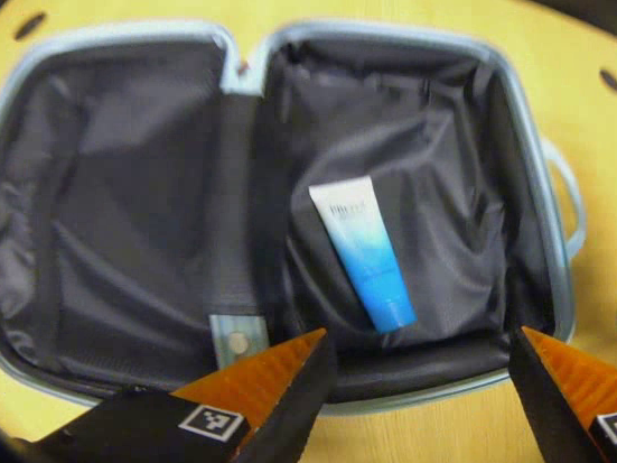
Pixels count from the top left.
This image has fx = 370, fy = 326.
(1) Between the surface at (x=485, y=297) and the surface at (x=482, y=24), which is further from where the shot was taken?
Solution: the surface at (x=482, y=24)
(2) Looking at this photo, what's the depth of the tube at pixel (x=366, y=253)?
Solution: 26.7 cm
(3) Estimate how far from the lens the surface at (x=578, y=428) is.
Solution: 6.0 cm
(4) Determine whether the surface at (x=142, y=251) is located at a distance greater than 16 cm from the camera.
Solution: yep
(5) How far does the surface at (x=343, y=131) lie from the point of view of this shot?
Solution: 29.7 cm
